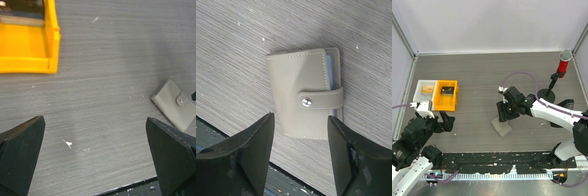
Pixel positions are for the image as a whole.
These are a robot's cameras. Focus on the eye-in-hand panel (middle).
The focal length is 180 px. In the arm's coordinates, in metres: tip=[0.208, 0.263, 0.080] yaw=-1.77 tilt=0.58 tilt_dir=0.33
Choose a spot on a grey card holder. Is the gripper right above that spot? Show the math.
Grey card holder: at (304, 98)
Where the gripper would land: (311, 101)
Offset right in the image ≈ -0.007 m
Offset up in the image ≈ 0.002 m
Image right, in the arm's axes = (cos(yaw), sin(yaw)) = (cos(-1.77), sin(-1.77)) = (-0.198, -0.980)
Image up, in the arm's axes = (-sin(yaw), cos(yaw)) = (0.980, -0.198)
Move = offset right × image right + offset up × image up = -0.007 × (-0.198, -0.980) + 0.002 × (0.980, -0.198) = (0.003, 0.006) m
Target = tip + move = (0.208, 0.263) + (0.003, 0.006) = (0.211, 0.269) m
Length of the move = √(0.003² + 0.006²) = 0.007 m
Lined up (within 0.02 m)? 0.007 < 0.02, so yes
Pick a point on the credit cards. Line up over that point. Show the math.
Credit cards: at (330, 69)
Where the gripper would land: (311, 101)
Offset right in the image ≈ 0.017 m
Offset up in the image ≈ 0.033 m
Image right, in the arm's axes = (cos(yaw), sin(yaw)) = (cos(-1.77), sin(-1.77)) = (-0.198, -0.980)
Image up, in the arm's axes = (-sin(yaw), cos(yaw)) = (0.980, -0.198)
Move = offset right × image right + offset up × image up = 0.017 × (-0.198, -0.980) + 0.033 × (0.980, -0.198) = (0.029, -0.023) m
Target = tip + move = (0.208, 0.263) + (0.029, -0.023) = (0.237, 0.240) m
Length of the move = √(0.029² + (-0.023)²) = 0.037 m
Lined up before moving (within 0.02 m)? 0.037 ≥ 0.02, so no
